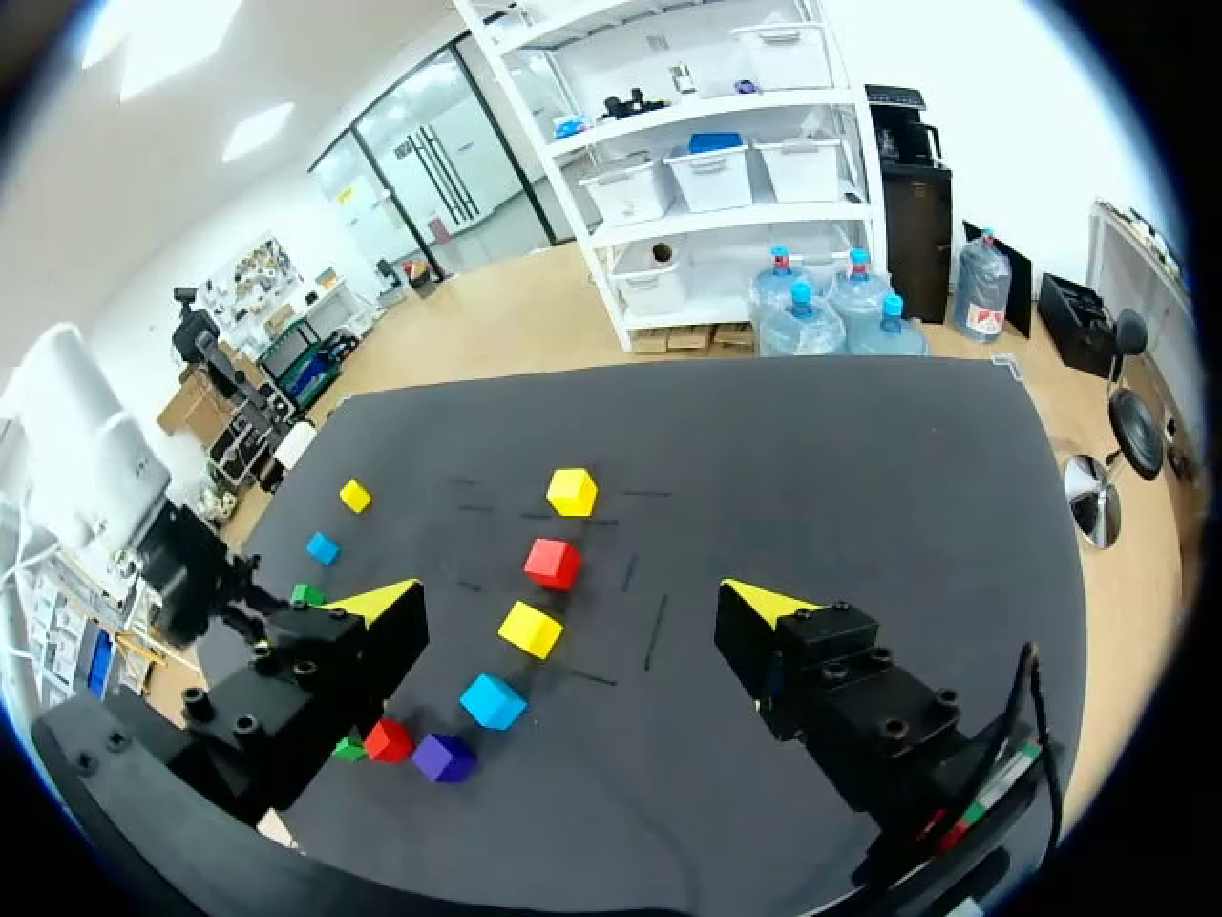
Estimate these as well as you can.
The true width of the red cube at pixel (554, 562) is 1.5 inches.
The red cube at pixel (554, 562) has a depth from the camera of 11.7 inches.
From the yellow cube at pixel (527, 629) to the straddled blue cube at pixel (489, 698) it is 2.3 inches.
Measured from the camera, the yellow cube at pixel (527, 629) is 10.5 inches away.
